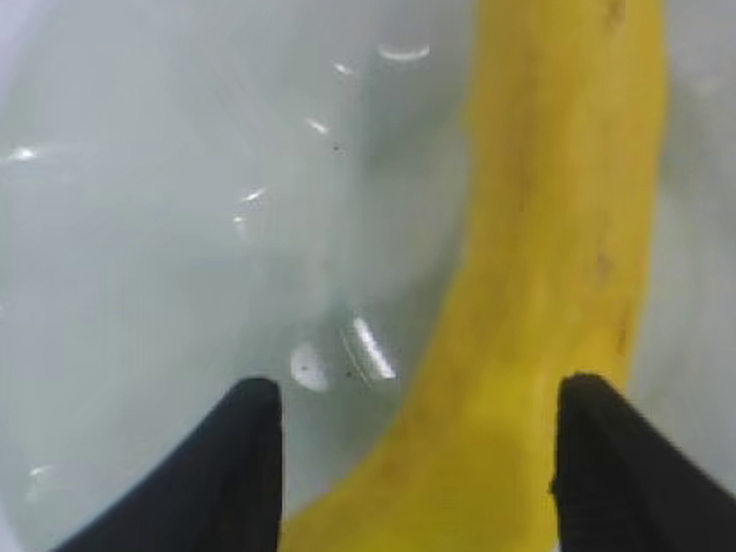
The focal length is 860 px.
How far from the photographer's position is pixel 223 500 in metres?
0.092

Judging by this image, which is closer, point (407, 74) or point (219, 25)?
point (219, 25)

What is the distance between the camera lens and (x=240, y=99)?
199mm

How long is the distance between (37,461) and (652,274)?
163 mm

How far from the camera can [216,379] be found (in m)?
0.212

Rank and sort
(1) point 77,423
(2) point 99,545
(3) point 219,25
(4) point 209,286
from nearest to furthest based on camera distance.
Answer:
1. (2) point 99,545
2. (3) point 219,25
3. (4) point 209,286
4. (1) point 77,423

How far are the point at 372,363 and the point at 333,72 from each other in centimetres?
7.2

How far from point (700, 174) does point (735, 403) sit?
0.055 m

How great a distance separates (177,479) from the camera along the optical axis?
93 millimetres

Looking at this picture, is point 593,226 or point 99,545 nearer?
point 99,545

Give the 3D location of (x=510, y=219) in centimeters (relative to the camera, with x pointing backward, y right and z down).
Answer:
(-15.4, 2.6, -1.0)

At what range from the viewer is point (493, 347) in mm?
152

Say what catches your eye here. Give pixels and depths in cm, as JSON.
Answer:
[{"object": "pale green plate", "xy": [176, 170], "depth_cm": 19.6}, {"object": "yellow banana", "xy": [568, 170], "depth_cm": 15.4}]

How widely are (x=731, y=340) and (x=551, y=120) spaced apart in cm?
8.5

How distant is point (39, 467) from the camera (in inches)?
9.10

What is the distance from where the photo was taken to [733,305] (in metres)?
0.206

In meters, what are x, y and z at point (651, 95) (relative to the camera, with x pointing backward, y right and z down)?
(-0.163, 0.055, -0.035)

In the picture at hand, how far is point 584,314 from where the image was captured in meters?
0.153
